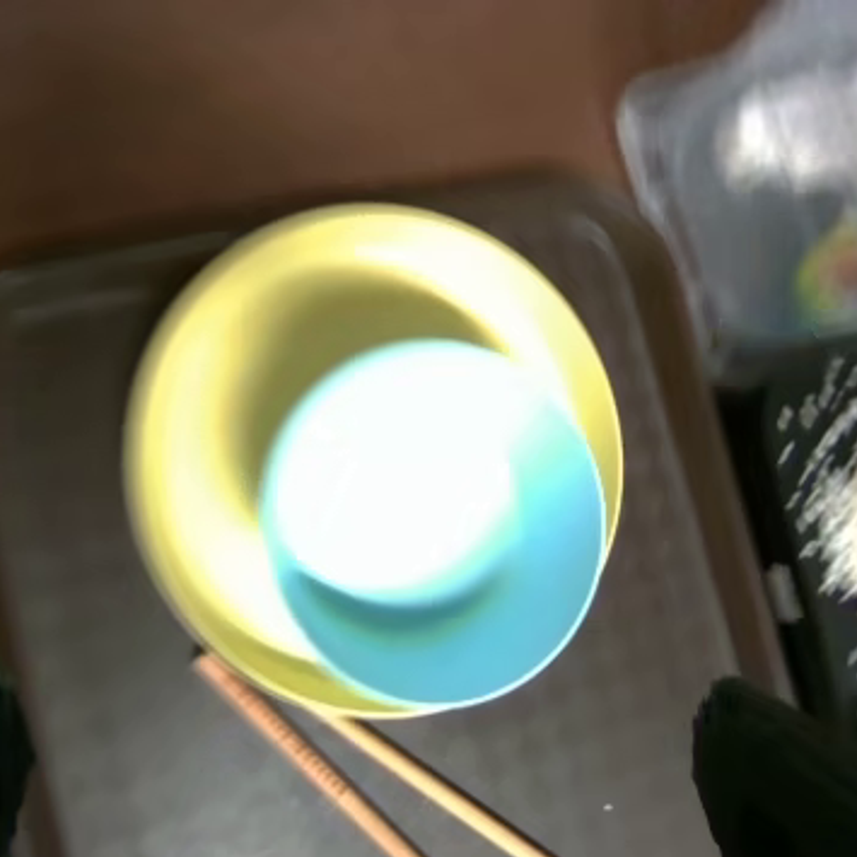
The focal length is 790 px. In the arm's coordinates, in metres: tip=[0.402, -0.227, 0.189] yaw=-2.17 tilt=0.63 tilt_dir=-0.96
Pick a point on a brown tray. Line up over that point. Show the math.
Brown tray: at (165, 793)
Spot straight below the gripper: (221, 594)
Offset right in the image ≈ -0.016 m
Offset up in the image ≈ -0.070 m
Image right, in the arm's axes = (cos(yaw), sin(yaw)) = (cos(-2.17), sin(-2.17)) = (-0.564, -0.826)
Image up, in the arm's axes = (-sin(yaw), cos(yaw)) = (0.826, -0.564)
Move = offset right * image right + offset up * image up = -0.016 * (-0.564, -0.826) + (-0.070) * (0.826, -0.564) = (-0.049, 0.053) m
Target = tip + move = (0.402, -0.227) + (-0.049, 0.053) = (0.353, -0.174) m
Length of the move = sqrt((-0.049)^2 + 0.053^2) = 0.072 m
Lined up to begin with (within 0.02 m)? 0.072 >= 0.02, so no
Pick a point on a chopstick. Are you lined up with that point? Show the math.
Chopstick: at (254, 710)
Spot straight below the gripper: (221, 594)
Offset right in the image ≈ 0.014 m
Offset up in the image ≈ -0.042 m
Image right, in the arm's axes = (cos(yaw), sin(yaw)) = (cos(-2.17), sin(-2.17)) = (-0.564, -0.826)
Image up, in the arm's axes = (-sin(yaw), cos(yaw)) = (0.826, -0.564)
Move = offset right * image right + offset up * image up = 0.014 * (-0.564, -0.826) + (-0.042) * (0.826, -0.564) = (-0.043, 0.012) m
Target = tip + move = (0.402, -0.227) + (-0.043, 0.012) = (0.359, -0.215) m
Length of the move = sqrt((-0.043)^2 + 0.012^2) = 0.045 m
Lined up (within 0.02 m)? 0.045 >= 0.02, so no
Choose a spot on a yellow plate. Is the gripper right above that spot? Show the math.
Yellow plate: at (351, 278)
Spot straight below the gripper: (221, 594)
Offset right in the image ≈ 0.046 m
Offset up in the image ≈ 0.120 m
Image right, in the arm's axes = (cos(yaw), sin(yaw)) = (cos(-2.17), sin(-2.17)) = (-0.564, -0.826)
Image up, in the arm's axes = (-sin(yaw), cos(yaw)) = (0.826, -0.564)
Move = offset right * image right + offset up * image up = 0.046 * (-0.564, -0.826) + 0.120 * (0.826, -0.564) = (0.073, -0.106) m
Target = tip + move = (0.402, -0.227) + (0.073, -0.106) = (0.475, -0.333) m
Length of the move = sqrt(0.073^2 + (-0.106)^2) = 0.129 m
Lined up (within 0.02 m)? 0.129 >= 0.02, so no
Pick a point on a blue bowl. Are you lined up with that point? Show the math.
Blue bowl: at (433, 508)
Spot straight below the gripper: (221, 594)
Offset right in the image ≈ 0.081 m
Offset up in the image ≈ 0.032 m
Image right, in the arm's axes = (cos(yaw), sin(yaw)) = (cos(-2.17), sin(-2.17)) = (-0.564, -0.826)
Image up, in the arm's axes = (-sin(yaw), cos(yaw)) = (0.826, -0.564)
Move = offset right * image right + offset up * image up = 0.081 * (-0.564, -0.826) + 0.032 * (0.826, -0.564) = (-0.019, -0.085) m
Target = tip + move = (0.402, -0.227) + (-0.019, -0.085) = (0.383, -0.312) m
Length of the move = sqrt((-0.019)^2 + (-0.085)^2) = 0.087 m
Lined up (within 0.02 m)? 0.087 >= 0.02, so no
